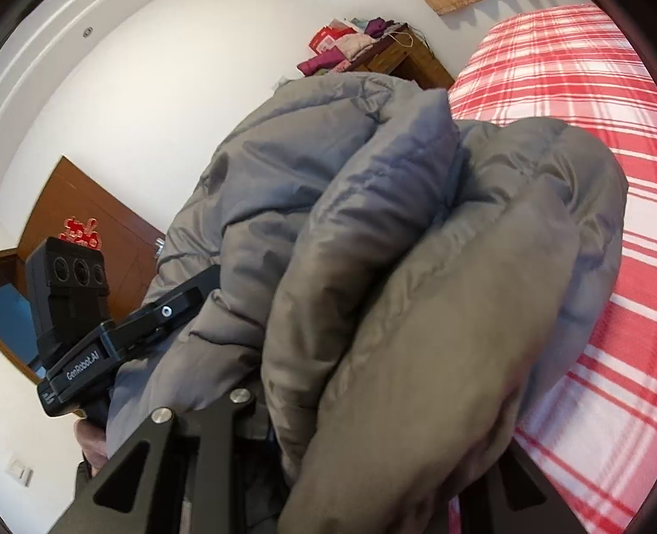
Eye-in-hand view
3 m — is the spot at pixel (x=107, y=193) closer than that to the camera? Yes.
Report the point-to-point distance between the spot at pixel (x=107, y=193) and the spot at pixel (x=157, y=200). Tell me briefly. approx 0.41 m
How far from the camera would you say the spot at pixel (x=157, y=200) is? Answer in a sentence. That's 1.39 m.
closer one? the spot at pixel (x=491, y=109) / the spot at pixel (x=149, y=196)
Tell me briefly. Going with the spot at pixel (x=491, y=109).
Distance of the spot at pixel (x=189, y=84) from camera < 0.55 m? No.
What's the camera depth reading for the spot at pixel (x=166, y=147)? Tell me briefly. 1.35 m or so.
